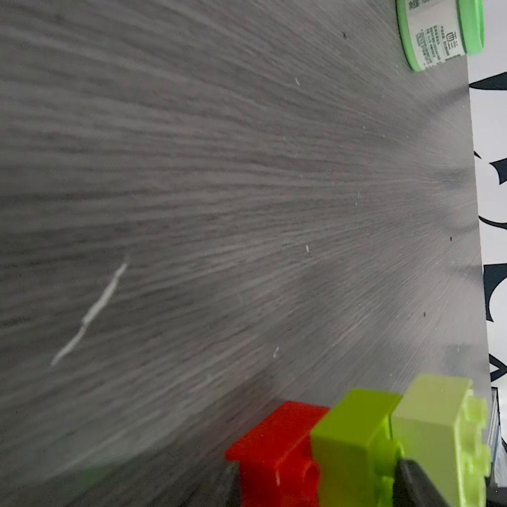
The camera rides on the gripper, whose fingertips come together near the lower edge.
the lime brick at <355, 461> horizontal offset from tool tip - 1.3 centimeters right.
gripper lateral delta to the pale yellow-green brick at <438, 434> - 3.5 centimeters right.
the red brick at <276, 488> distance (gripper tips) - 1.4 centimeters.
